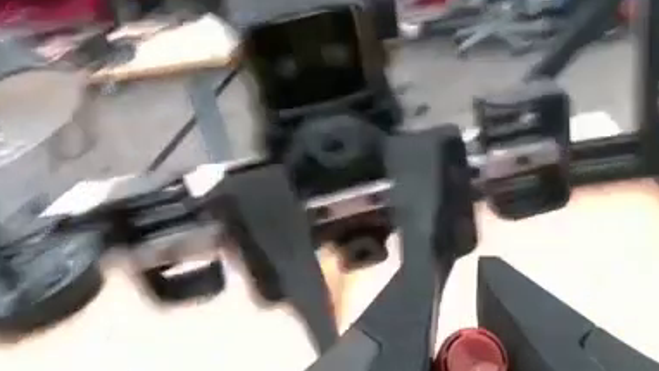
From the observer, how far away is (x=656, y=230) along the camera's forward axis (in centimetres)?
48.3

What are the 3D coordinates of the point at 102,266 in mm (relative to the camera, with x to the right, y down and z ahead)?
(-246, 89, 652)

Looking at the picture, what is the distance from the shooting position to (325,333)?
17.3 centimetres

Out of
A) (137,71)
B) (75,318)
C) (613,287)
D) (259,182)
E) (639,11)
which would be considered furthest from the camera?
(137,71)

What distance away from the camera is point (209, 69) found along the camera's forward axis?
1.889 metres

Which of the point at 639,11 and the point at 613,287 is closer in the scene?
the point at 613,287

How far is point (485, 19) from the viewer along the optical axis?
395.0 centimetres

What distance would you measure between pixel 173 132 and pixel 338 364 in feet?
11.696

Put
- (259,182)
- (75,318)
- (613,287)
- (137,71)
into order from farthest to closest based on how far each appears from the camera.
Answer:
(137,71) > (75,318) > (613,287) > (259,182)

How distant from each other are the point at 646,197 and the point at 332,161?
18.08 inches

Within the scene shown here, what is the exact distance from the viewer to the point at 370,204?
0.692 ft

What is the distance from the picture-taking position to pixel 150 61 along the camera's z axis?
1.915 metres

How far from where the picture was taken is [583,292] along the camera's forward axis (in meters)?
0.435

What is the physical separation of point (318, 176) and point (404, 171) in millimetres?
37

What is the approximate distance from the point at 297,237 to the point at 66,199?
27.89 inches

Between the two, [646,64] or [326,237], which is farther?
[646,64]

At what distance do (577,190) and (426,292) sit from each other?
0.550m

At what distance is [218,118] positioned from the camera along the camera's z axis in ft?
8.004

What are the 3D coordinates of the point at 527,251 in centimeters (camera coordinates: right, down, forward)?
(18.4, 6.1, 50.1)

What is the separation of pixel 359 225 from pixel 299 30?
0.075 meters

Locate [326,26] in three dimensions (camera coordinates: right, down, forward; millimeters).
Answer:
(0, -56, 200)

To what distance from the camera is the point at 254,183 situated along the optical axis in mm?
202

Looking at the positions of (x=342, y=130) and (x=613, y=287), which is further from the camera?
(x=613, y=287)
